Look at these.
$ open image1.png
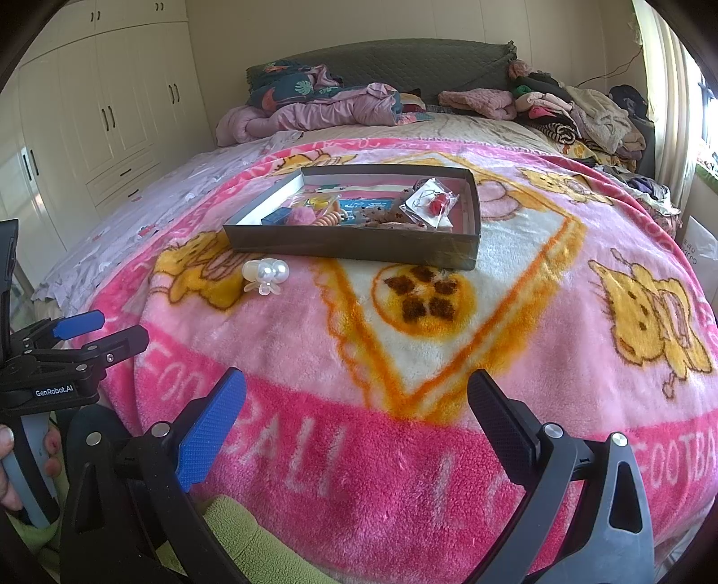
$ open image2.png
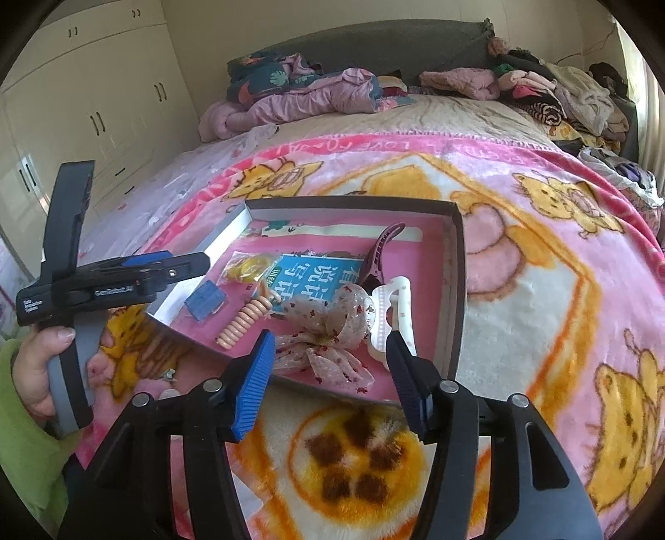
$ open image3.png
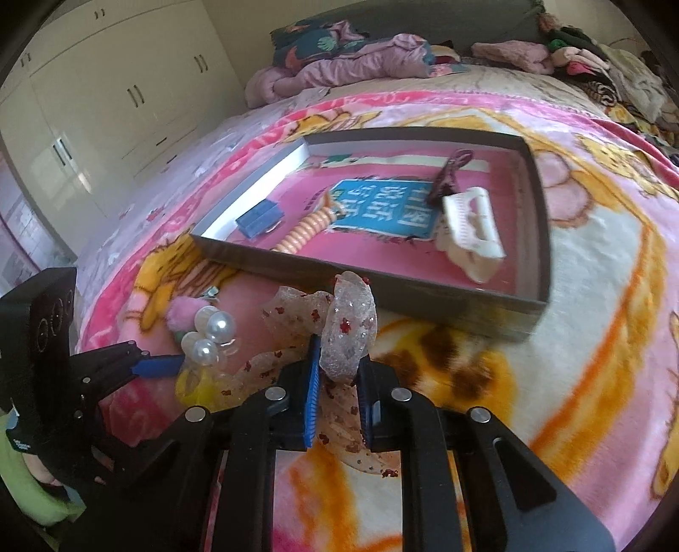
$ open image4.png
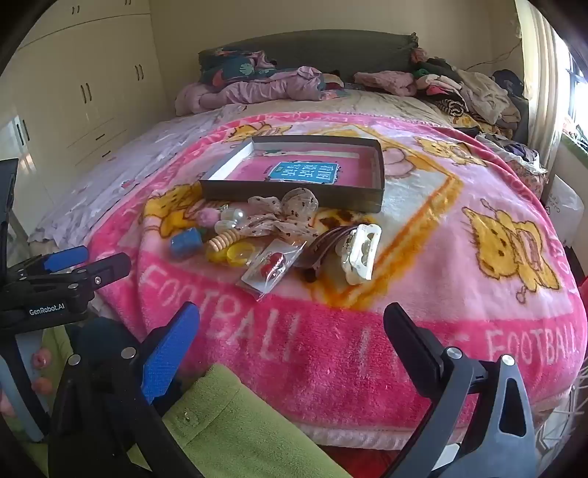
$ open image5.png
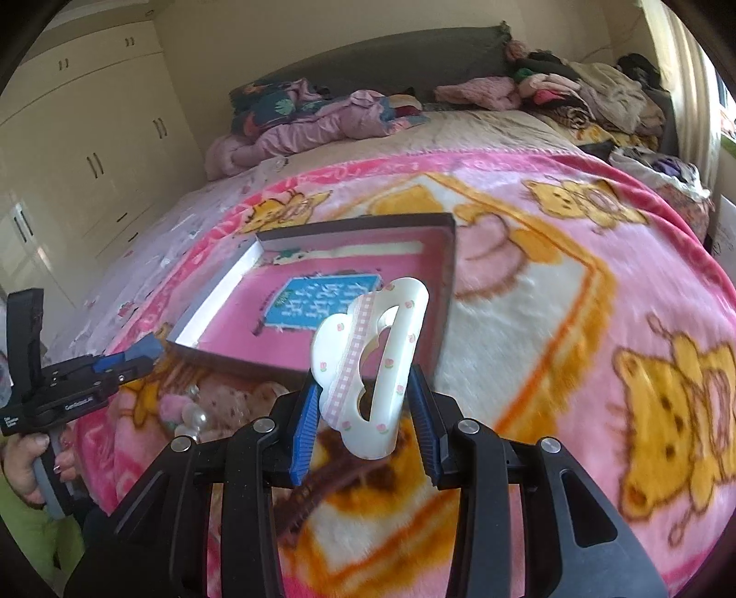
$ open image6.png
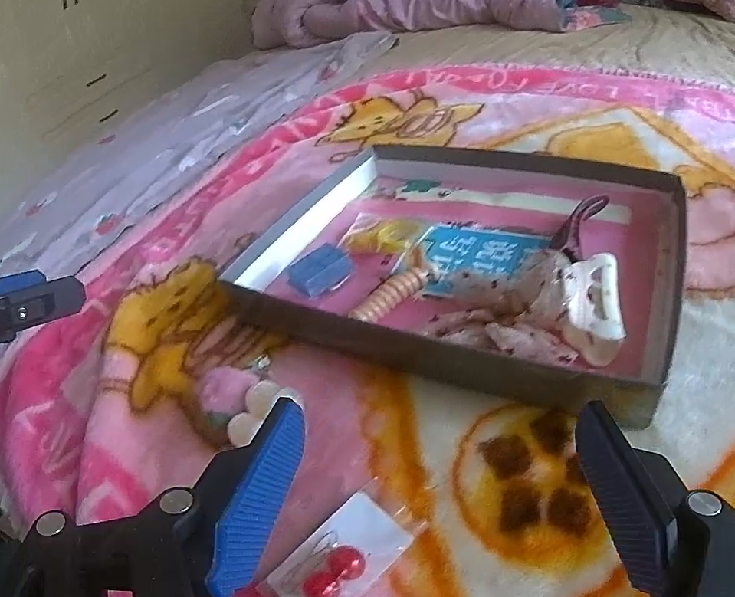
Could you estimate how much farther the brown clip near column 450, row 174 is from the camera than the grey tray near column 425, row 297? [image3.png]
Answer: Around 6.0 cm
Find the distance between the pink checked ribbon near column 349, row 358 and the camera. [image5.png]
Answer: Around 10.2 cm
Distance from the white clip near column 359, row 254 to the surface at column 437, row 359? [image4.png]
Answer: Around 17.4 cm
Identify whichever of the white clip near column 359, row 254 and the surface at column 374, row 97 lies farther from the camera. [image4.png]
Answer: The surface at column 374, row 97
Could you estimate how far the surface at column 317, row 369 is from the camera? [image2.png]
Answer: Around 16.0 cm
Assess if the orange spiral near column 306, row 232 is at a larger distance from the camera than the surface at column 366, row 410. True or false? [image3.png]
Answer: True
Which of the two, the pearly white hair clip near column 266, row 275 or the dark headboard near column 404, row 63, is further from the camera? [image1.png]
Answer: The dark headboard
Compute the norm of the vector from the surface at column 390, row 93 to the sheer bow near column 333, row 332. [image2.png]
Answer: Around 154.1 cm
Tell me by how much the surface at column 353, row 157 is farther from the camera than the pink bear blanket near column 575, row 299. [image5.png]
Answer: Around 63.5 cm
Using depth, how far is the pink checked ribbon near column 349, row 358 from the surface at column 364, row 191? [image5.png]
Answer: Around 48.2 cm
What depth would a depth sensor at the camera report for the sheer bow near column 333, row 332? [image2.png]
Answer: Around 18.3 cm
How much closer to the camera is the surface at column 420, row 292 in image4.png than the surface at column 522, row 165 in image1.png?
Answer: 31.1 cm
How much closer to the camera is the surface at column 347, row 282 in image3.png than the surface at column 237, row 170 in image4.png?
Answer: 33.9 cm
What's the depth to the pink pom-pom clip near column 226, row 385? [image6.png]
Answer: Around 27.0 cm
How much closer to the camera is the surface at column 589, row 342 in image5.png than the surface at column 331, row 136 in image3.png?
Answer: 14.7 cm
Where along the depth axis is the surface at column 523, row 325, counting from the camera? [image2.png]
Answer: Around 17.0 cm
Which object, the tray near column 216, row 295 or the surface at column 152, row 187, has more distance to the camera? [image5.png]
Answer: The surface at column 152, row 187
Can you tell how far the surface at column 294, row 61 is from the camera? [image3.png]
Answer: Around 102.3 cm
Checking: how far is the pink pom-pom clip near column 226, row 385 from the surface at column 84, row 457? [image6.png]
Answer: Around 12.8 cm
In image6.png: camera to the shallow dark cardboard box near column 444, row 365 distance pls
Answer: Around 25.5 cm
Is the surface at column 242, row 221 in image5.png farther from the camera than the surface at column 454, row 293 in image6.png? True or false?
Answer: True
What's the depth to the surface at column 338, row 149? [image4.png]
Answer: Around 46.9 cm
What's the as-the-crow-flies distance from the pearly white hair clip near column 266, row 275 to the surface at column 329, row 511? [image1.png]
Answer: Around 20.1 cm
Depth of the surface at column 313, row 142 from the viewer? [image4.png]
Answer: Around 48.0 cm
